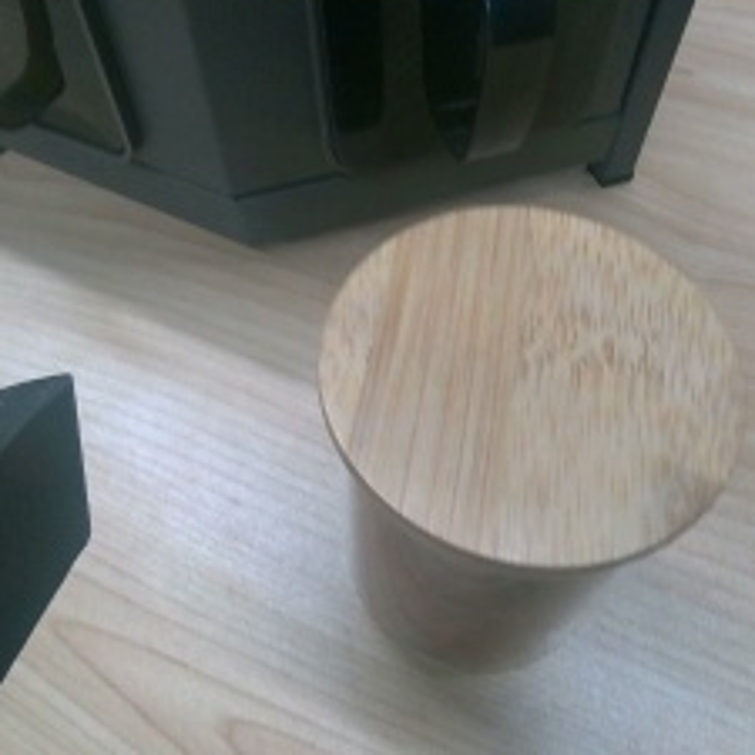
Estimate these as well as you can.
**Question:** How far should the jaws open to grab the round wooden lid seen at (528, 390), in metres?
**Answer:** 0.058

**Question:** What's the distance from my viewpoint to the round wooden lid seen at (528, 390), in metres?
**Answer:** 0.102

